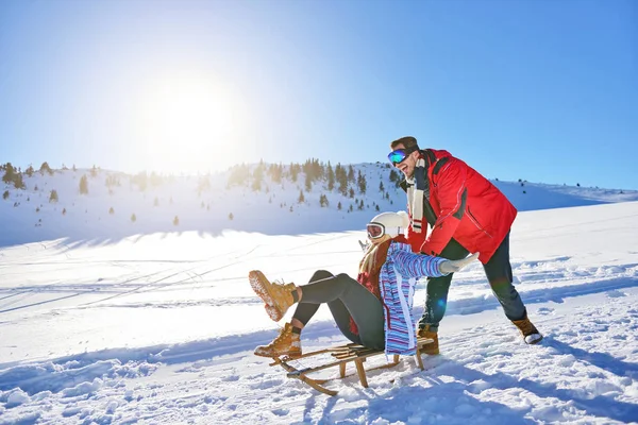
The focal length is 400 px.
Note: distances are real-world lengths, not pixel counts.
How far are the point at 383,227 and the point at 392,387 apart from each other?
47.6 inches

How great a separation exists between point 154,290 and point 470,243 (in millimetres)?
7963

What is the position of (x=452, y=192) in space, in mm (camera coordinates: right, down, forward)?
(1092, -161, 3275)

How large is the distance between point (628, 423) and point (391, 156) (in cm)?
230

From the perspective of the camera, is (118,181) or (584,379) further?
(118,181)

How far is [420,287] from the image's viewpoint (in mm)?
7340

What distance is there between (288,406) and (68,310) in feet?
18.7

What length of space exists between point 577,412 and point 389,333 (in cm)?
121

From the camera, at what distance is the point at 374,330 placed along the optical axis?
3.04 m

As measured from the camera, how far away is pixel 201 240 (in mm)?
20062

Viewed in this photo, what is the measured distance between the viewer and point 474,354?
354 cm

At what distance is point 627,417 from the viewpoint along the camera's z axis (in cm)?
229

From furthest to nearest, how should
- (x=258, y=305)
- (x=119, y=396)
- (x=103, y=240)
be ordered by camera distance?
(x=103, y=240), (x=258, y=305), (x=119, y=396)

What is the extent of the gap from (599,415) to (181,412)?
8.96 feet

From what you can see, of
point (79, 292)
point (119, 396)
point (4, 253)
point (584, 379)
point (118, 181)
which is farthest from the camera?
point (118, 181)

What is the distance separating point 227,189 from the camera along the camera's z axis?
3597 centimetres

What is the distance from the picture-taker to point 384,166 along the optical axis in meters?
51.8

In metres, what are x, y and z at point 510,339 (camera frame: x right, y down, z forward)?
(1.83, 1.21, 3.81)

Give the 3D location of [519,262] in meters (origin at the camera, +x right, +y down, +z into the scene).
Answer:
(4.11, 1.04, 8.21)

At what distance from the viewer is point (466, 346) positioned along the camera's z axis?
149 inches

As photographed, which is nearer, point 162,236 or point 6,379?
point 6,379

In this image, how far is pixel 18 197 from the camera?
1076 inches

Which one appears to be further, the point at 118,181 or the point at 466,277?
the point at 118,181
